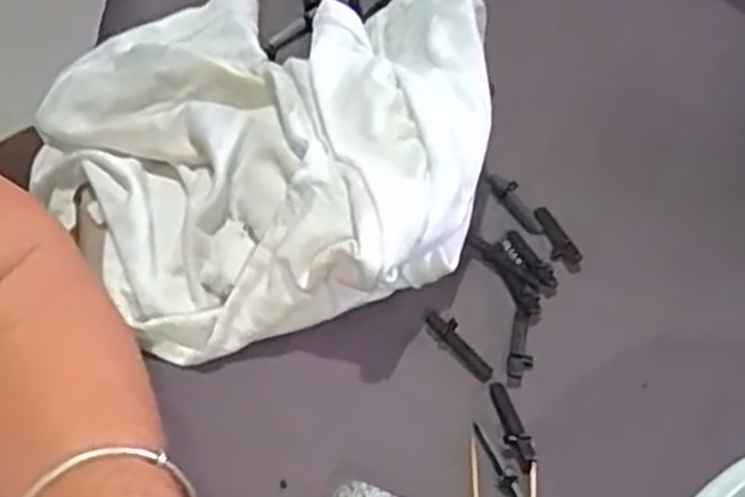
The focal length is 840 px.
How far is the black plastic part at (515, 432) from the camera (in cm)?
31.7
